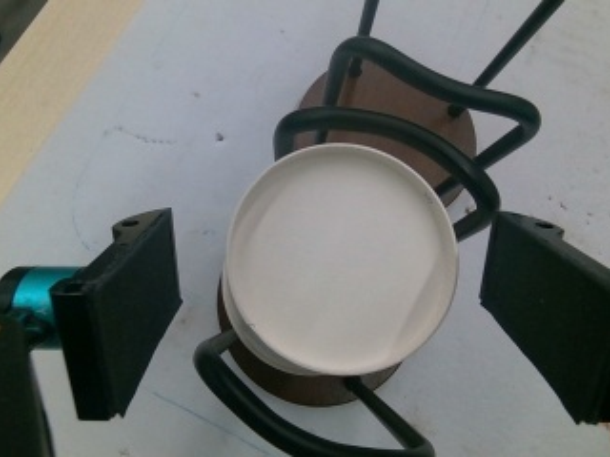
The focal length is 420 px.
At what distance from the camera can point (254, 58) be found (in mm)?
262

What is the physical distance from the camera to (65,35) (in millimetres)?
281

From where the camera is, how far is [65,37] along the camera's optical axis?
280 millimetres

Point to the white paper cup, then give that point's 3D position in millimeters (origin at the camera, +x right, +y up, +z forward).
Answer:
[344, 273], at (9, -11, 99)

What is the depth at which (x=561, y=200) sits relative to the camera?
252mm

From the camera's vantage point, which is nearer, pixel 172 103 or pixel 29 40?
pixel 172 103

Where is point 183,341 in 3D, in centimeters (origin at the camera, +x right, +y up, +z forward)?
(-6.6, -6.2, 22.3)

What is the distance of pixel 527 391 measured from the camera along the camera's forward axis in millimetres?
226

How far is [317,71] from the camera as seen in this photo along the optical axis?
0.859 feet

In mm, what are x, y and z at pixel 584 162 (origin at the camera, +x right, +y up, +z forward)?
(172, 41, 259)

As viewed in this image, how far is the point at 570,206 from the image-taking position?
0.252 m

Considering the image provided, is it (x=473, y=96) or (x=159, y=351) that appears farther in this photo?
(x=159, y=351)

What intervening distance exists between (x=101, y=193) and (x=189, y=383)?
0.120 meters

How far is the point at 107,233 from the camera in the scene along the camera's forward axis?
23.3 centimetres

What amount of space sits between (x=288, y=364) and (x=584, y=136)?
0.856 ft

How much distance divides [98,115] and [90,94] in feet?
0.052

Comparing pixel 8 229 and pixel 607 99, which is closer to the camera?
pixel 8 229

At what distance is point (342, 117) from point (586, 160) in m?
0.228
